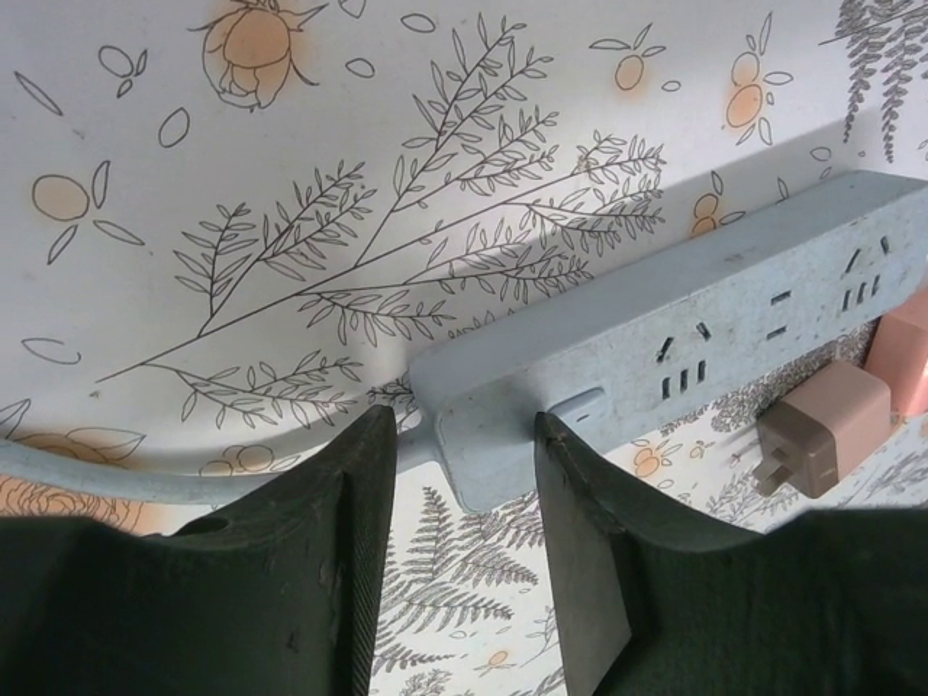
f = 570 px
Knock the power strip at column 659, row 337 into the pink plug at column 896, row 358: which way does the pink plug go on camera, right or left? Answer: right
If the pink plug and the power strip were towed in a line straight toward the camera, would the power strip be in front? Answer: yes
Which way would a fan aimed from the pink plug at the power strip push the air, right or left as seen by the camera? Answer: left
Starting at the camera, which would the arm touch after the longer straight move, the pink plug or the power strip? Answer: the pink plug
